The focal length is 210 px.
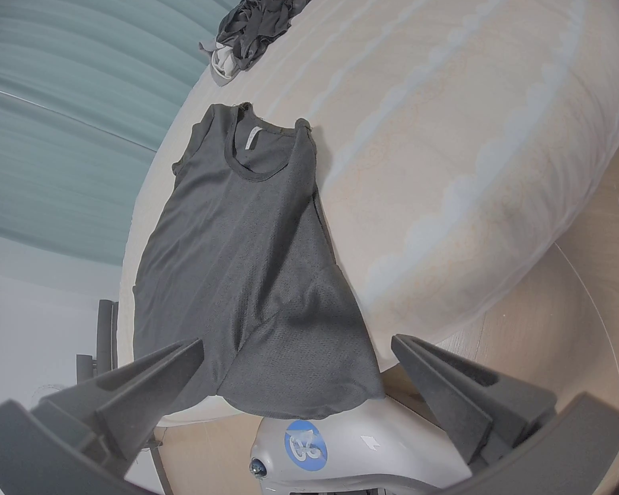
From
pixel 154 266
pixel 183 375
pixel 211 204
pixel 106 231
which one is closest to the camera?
pixel 183 375

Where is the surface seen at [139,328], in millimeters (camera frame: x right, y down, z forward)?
(-418, 208, 397)

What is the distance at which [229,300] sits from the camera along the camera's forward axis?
181 millimetres

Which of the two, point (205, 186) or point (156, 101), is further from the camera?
point (156, 101)

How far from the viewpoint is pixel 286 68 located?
22.7 centimetres

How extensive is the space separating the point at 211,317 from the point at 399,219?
198 millimetres

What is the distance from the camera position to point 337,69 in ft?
0.539

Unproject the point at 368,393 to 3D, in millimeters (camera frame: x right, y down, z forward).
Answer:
(37, 89, 110)

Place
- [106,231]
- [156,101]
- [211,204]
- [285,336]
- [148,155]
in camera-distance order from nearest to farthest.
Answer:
[285,336] → [211,204] → [156,101] → [148,155] → [106,231]

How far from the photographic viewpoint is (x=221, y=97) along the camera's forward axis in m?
0.381

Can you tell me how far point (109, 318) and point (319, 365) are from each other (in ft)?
8.700

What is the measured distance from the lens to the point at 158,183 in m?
0.638

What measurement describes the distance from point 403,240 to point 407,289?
1.02 inches

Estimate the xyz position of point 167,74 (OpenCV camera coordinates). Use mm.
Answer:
(-956, -1195, 942)

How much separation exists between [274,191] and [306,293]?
0.098 meters

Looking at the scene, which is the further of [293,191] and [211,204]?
[211,204]

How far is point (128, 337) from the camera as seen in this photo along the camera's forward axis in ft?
1.760

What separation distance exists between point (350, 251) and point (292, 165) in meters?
0.075

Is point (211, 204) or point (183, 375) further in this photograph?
point (211, 204)

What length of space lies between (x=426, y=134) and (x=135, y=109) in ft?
6.066

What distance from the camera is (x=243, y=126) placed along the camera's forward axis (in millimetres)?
250

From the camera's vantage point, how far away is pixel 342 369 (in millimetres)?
113

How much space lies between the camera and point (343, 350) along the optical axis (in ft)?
0.374
